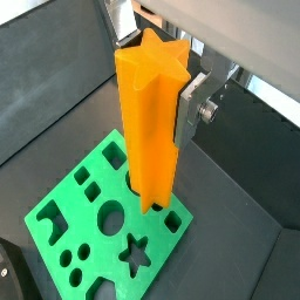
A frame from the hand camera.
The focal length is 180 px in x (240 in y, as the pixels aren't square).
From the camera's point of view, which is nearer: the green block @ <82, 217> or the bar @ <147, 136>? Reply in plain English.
In this photo, of the green block @ <82, 217> and the bar @ <147, 136>, the one closer to the camera is the bar.
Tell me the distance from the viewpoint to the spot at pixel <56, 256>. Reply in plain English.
The z-distance from the camera to the spot at pixel <56, 256> is 31.6 centimeters.
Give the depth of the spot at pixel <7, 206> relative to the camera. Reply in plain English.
The camera is separated from the spot at pixel <7, 206> by 40.6 centimeters.
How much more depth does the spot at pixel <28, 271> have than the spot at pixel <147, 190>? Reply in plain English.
How much farther the spot at pixel <28, 271> is than the spot at pixel <147, 190> from the camera: 15.4 centimeters.
